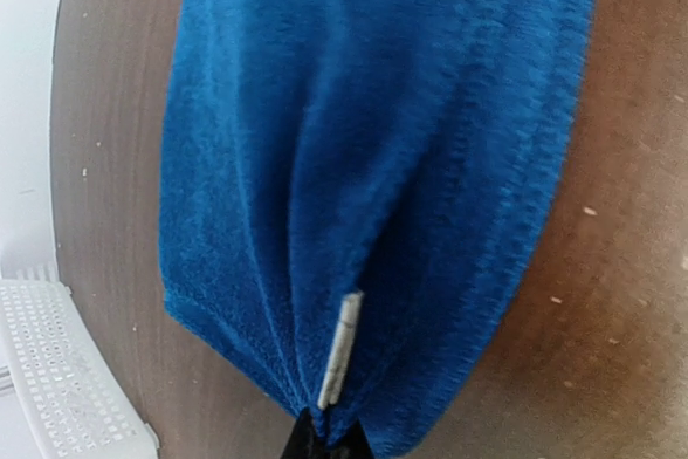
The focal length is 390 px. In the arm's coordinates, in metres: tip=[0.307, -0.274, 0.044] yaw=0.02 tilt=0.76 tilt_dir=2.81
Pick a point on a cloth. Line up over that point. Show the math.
Cloth: at (372, 139)
Where the gripper would land: (376, 390)
Offset right in the image ~ -0.007 m
Offset up in the image ~ 0.071 m
Image right, in the arm's axes = (cos(yaw), sin(yaw)) = (cos(0.02), sin(0.02)) = (1.000, 0.020)
Image up, in the arm's axes = (-sin(yaw), cos(yaw)) = (-0.020, 1.000)
Move = offset right * image right + offset up * image up = -0.007 * (1.000, 0.020) + 0.071 * (-0.020, 1.000) = (-0.008, 0.071) m
Target = tip + move = (0.307, -0.274) + (-0.008, 0.071) = (0.299, -0.203) m
Length of the move = sqrt((-0.008)**2 + 0.071**2) = 0.071 m
Lined up before moving (within 0.02 m)? 0.071 >= 0.02, so no
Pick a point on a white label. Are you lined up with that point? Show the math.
White label: at (341, 348)
Where the gripper would land: (376, 390)
Offset right in the image ~ -0.005 m
Offset up in the image ~ 0.018 m
Image right, in the arm's axes = (cos(yaw), sin(yaw)) = (cos(0.02), sin(0.02)) = (1.000, 0.020)
Image up, in the arm's axes = (-sin(yaw), cos(yaw)) = (-0.020, 1.000)
Move = offset right * image right + offset up * image up = -0.005 * (1.000, 0.020) + 0.018 * (-0.020, 1.000) = (-0.005, 0.018) m
Target = tip + move = (0.307, -0.274) + (-0.005, 0.018) = (0.302, -0.256) m
Length of the move = sqrt((-0.005)**2 + 0.018**2) = 0.019 m
Lined up (within 0.02 m)? 0.019 < 0.02, so yes
